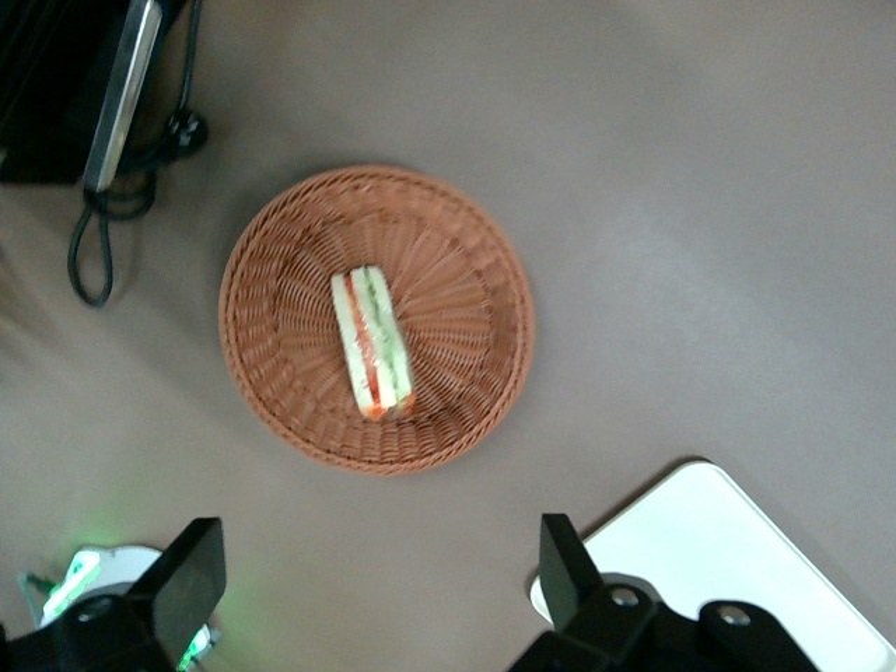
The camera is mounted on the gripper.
How far sideways must you move the gripper to be aligned with the basket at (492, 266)? (in cm)
right: 5.2 centimeters
What's the left-right separation from the fingertips to the sandwich? (in cm)
left: 5.5 centimeters
How far ahead of your fingertips is the basket, counting only the way the gripper faces? (in cm)
35.6 centimeters
Ignoring left-right and up-down, how far ahead of the fingers along the approach axis is the sandwich? (in cm)
31.2 centimeters
